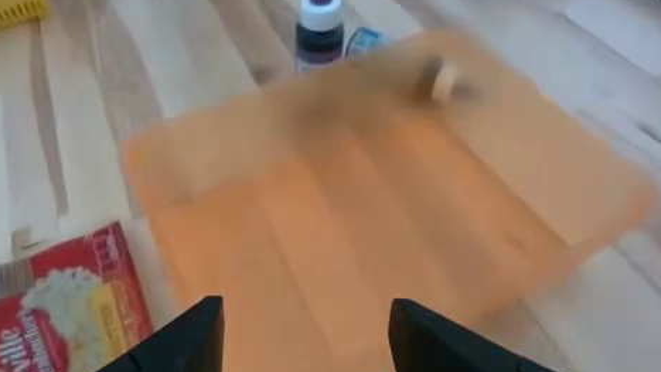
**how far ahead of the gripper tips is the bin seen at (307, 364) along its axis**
12.9 centimetres

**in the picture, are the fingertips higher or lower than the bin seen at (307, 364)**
higher

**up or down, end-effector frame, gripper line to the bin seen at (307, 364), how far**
down: 10.6 centimetres

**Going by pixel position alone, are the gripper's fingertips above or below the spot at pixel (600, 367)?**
above

